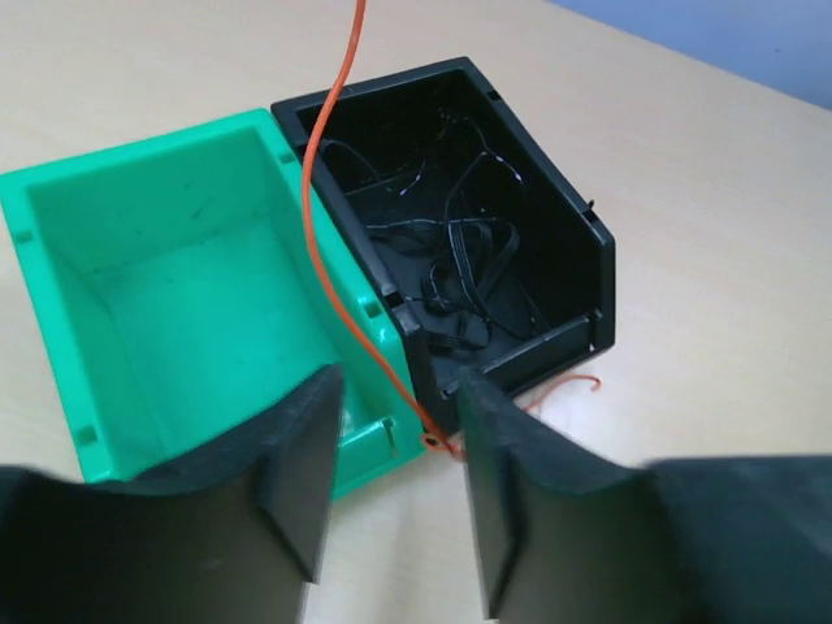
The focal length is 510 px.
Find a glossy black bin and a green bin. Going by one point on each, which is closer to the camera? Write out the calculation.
Glossy black bin: pixel (425, 146), depth ~ 32.1 cm
Green bin: pixel (183, 311), depth ~ 27.6 cm
Compare the depths: 27.6 < 32.1
Closer to the camera: green bin
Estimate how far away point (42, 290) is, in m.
0.19
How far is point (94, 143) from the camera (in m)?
0.32
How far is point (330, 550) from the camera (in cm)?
24.2
